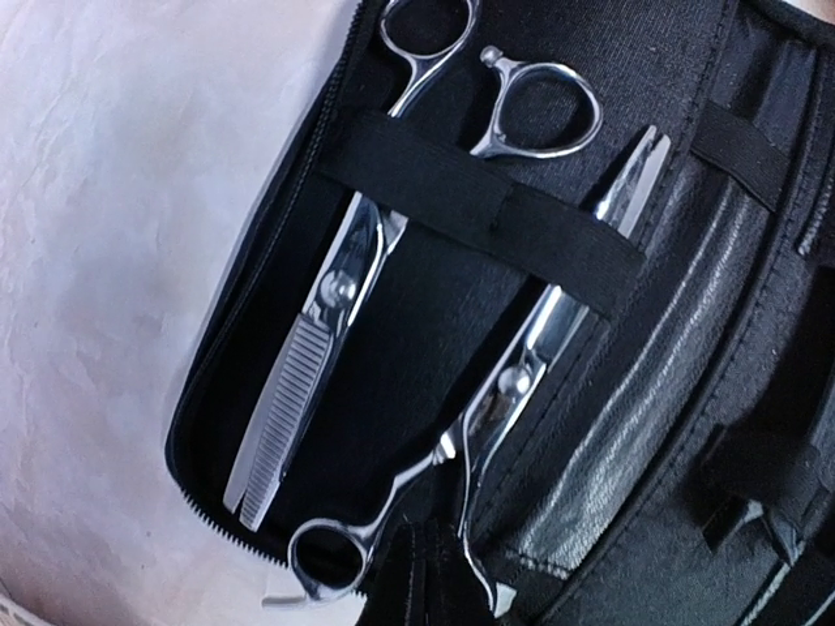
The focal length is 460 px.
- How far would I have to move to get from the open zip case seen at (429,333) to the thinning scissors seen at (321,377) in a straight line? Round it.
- 3 cm.
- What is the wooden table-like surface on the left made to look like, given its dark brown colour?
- It isn't dark brown; the surface is pale and whitish.
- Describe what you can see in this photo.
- A black case lies on a pale, slightly mottled surface. Shiny metal scissors are held inside it by a black elastic band, one pair with a toothed blade and pointing the opposite way to the other. More black bands and pockets are visible on the right.
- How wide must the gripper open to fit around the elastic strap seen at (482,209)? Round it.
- 2 cm.
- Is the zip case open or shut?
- Open
